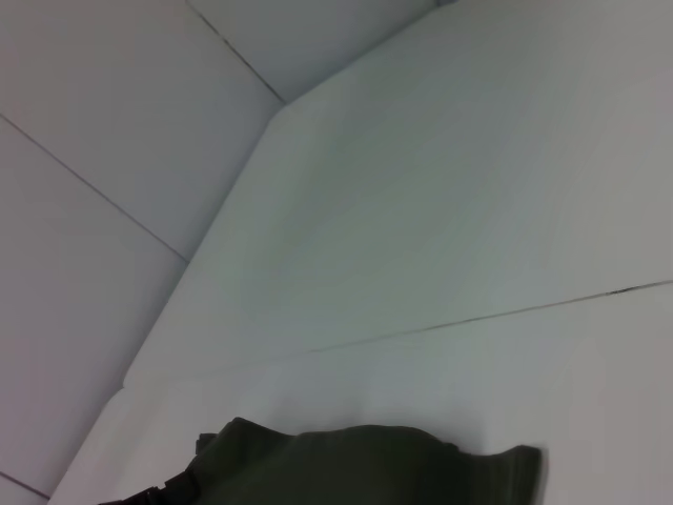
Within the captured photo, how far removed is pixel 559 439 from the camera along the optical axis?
1.153ft

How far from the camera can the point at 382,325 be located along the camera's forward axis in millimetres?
536

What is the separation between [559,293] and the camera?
42.0 centimetres

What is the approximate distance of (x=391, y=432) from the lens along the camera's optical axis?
44.3 cm

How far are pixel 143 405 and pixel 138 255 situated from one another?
0.941 feet

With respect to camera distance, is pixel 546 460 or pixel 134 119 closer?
pixel 546 460

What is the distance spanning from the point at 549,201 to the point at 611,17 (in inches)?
9.05

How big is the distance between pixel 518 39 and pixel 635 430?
0.50m

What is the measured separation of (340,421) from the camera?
0.49 meters

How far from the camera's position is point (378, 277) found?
589 millimetres

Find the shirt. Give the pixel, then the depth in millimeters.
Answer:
(368, 466), 439 millimeters

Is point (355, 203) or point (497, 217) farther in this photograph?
point (355, 203)

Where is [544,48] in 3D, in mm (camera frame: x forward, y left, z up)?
(650, -204, 209)

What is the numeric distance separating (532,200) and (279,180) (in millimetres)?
532

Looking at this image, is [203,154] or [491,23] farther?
[203,154]

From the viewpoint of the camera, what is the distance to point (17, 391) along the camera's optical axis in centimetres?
83.5

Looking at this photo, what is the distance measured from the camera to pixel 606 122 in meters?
0.50

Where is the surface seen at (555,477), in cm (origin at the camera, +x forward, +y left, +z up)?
(33.8, -11.2, -11.6)
